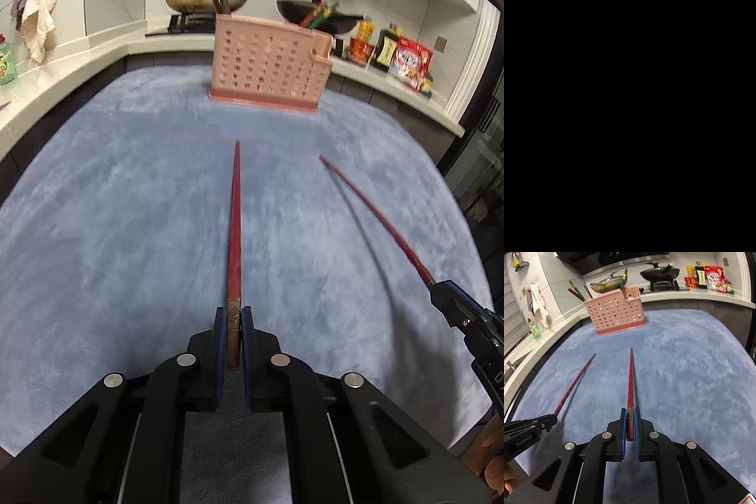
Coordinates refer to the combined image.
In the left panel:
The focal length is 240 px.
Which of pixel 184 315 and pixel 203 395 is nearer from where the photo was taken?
pixel 203 395

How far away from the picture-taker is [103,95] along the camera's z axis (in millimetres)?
300

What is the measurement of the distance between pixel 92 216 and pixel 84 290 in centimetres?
6.9

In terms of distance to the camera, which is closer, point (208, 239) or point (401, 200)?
point (208, 239)

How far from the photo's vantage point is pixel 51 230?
0.156m

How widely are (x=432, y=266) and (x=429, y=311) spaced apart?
60 millimetres

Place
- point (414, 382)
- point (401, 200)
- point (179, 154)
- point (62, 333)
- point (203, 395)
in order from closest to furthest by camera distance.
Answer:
point (203, 395) → point (62, 333) → point (414, 382) → point (179, 154) → point (401, 200)

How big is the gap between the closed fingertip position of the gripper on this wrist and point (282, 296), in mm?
52

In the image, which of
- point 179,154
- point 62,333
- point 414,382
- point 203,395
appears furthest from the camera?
point 179,154

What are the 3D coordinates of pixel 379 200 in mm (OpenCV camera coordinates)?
(155, -61, 255)

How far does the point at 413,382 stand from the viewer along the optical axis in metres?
0.149

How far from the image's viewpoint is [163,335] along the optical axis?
0.139 metres

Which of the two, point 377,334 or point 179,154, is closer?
point 377,334

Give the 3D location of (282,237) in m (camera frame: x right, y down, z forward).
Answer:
(0.025, -0.012, 0.196)

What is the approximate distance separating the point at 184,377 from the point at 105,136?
0.296 m

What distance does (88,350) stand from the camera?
0.397 ft

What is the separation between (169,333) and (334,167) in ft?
0.820

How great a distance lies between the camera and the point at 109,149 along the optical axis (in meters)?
0.220

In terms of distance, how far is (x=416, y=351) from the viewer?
165mm

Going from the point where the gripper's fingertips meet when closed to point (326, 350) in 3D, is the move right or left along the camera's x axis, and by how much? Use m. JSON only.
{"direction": "right", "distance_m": 0.064}

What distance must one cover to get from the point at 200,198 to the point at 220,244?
50mm

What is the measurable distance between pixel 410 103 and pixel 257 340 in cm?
95.0

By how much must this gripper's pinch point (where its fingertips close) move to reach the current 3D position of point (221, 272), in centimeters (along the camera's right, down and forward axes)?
(-1.1, -2.0, 4.0)

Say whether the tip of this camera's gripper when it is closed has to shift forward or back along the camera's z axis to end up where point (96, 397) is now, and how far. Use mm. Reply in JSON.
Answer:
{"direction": "back", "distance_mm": 82}

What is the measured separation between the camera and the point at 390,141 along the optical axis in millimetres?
371

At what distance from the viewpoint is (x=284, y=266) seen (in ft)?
0.599

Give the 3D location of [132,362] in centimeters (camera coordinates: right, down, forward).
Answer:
(-7.5, 7.1, 12.5)
